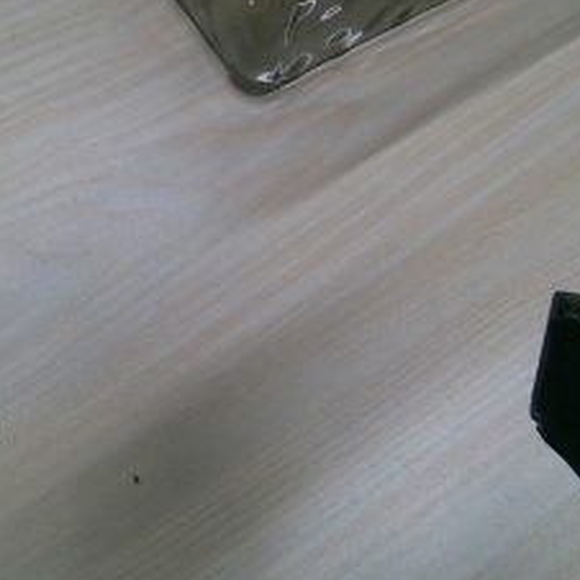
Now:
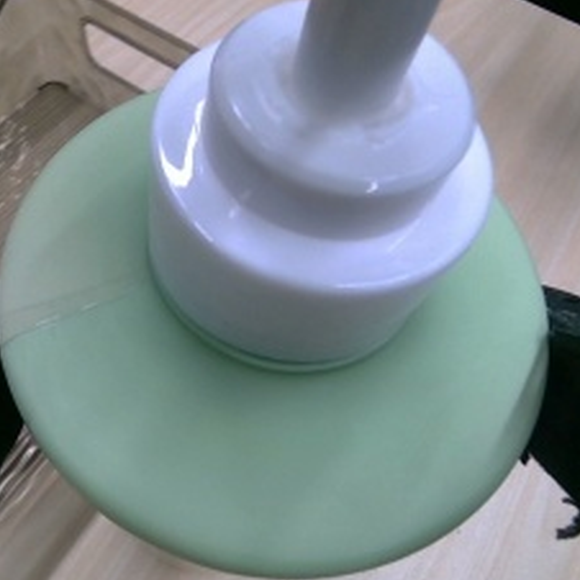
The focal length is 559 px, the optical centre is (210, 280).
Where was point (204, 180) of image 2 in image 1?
out of view
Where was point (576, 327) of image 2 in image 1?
on the gripper
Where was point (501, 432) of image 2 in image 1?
moved
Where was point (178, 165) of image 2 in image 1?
out of view
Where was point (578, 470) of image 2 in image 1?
on the gripper
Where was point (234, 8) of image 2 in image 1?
out of view
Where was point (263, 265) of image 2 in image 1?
out of view
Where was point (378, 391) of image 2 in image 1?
out of view
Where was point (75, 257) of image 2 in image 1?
out of view
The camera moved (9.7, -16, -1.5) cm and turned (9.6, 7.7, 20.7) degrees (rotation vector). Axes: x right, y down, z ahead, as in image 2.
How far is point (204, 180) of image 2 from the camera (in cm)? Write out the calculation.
Match in image 1: out of view, so can't triangulate
Depth by eye ~ 6.1 cm
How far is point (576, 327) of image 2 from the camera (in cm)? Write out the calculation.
Match in image 1: it moves with the camera, so can't triangulate
Depth by eye ~ 7.9 cm
